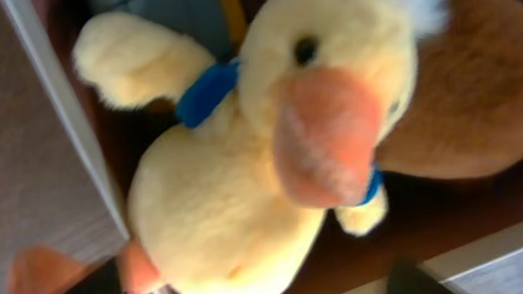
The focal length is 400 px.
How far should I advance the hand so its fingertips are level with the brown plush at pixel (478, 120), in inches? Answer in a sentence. Looking down the gripper's axis, the fingertips are behind the brown plush at pixel (478, 120) by 2.0 in.
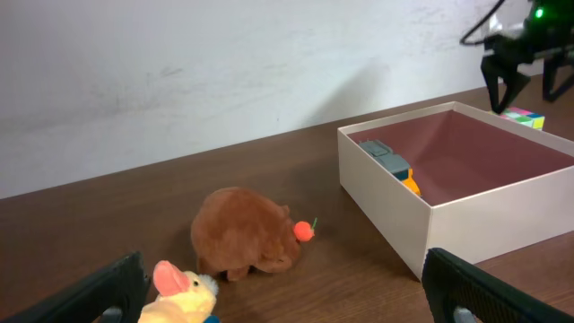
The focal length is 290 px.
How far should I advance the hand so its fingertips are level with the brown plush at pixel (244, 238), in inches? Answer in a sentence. Looking down the gripper's axis, the fingertips are behind the brown plush at pixel (244, 238) by 5.9 in.
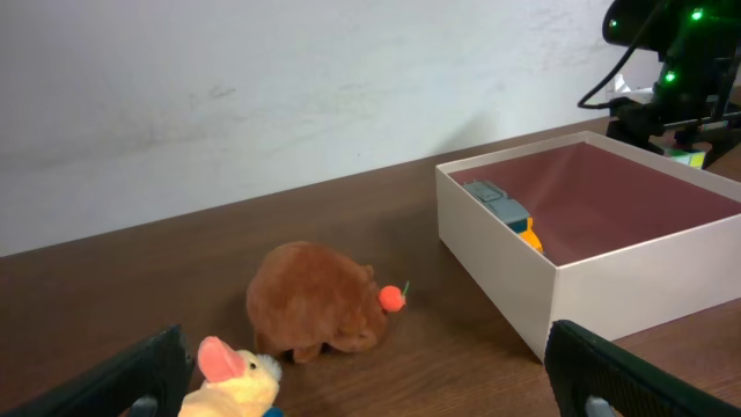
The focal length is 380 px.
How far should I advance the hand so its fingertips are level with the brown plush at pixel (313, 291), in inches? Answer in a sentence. Looking down the gripper's axis, the fingertips are behind the brown plush at pixel (313, 291) by 6.2 in.
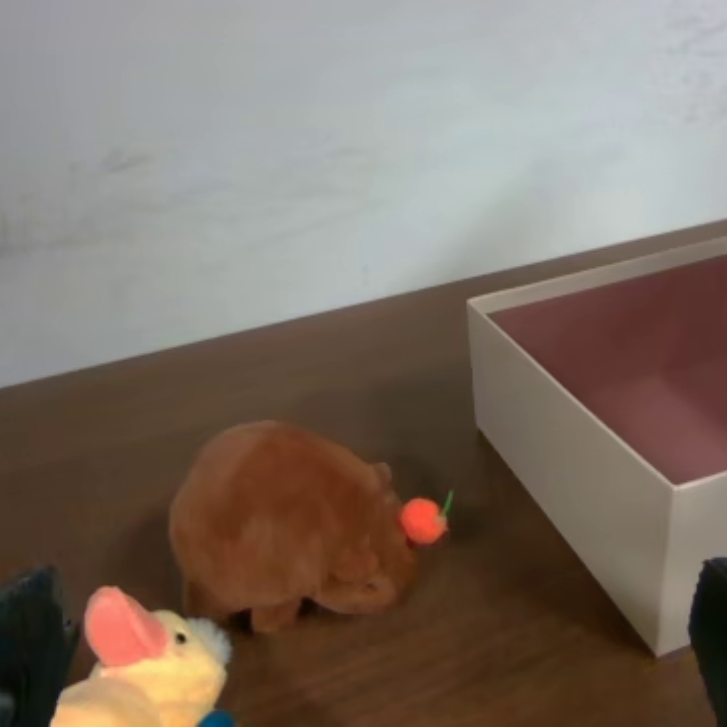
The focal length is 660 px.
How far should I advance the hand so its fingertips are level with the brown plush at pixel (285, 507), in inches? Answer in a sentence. Looking down the gripper's axis, the fingertips are behind the brown plush at pixel (285, 507) by 6.2 in.
